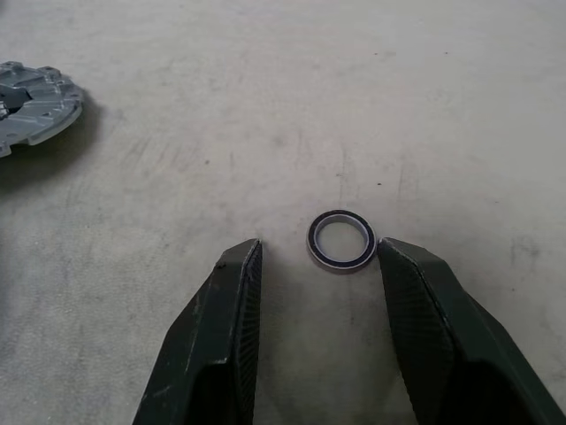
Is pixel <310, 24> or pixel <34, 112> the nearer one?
pixel <34, 112>

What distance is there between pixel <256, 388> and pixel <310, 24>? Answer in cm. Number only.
16.7

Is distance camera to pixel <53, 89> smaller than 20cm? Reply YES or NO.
YES

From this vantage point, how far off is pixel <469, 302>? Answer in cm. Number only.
6.4

